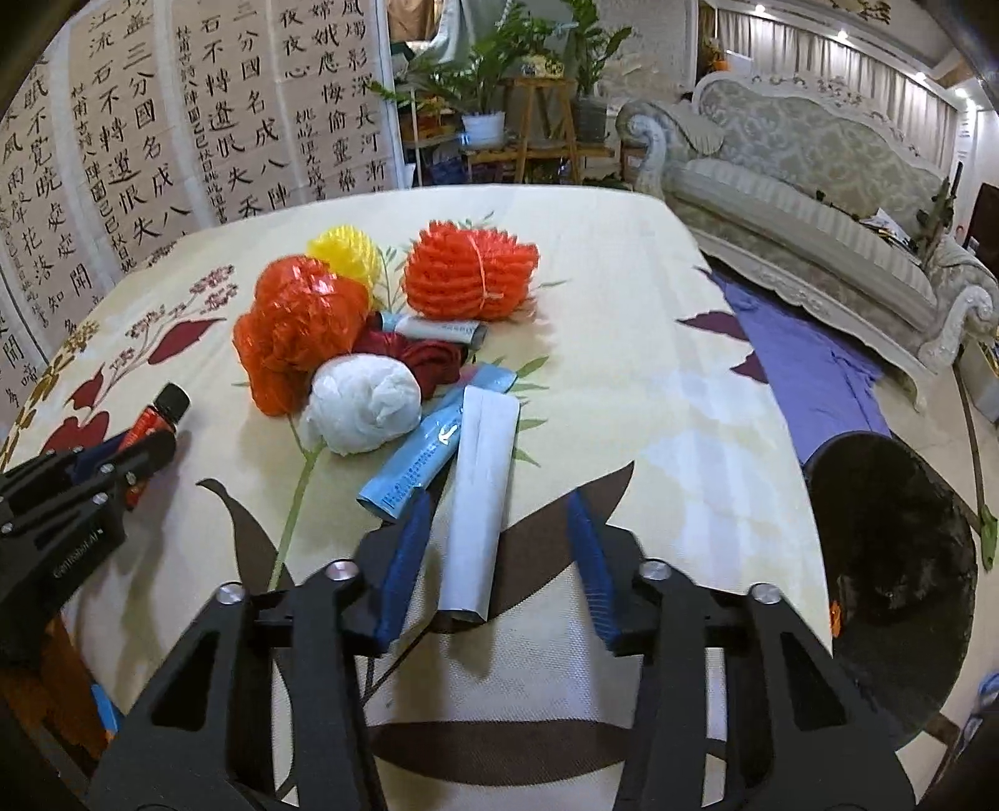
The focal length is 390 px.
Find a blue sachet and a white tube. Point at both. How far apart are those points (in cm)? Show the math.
Blue sachet: at (431, 453), depth ~ 13.9 cm
White tube: at (478, 500), depth ~ 12.2 cm
Offset in the image plane ~ 2.2 cm
Depth offset = 13.9 - 12.2 = 1.7 cm
Total distance = sqrt(offset in the image plane**2 + depth offset**2) = sqrt(2.2**2 + 1.7**2) = 2.8 cm
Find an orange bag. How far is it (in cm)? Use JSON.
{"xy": [294, 331], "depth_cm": 12.6}
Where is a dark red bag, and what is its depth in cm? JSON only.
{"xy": [431, 362], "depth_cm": 16.1}
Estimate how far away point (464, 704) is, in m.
0.088
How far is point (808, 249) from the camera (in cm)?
100.9
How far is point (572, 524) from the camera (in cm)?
11.6
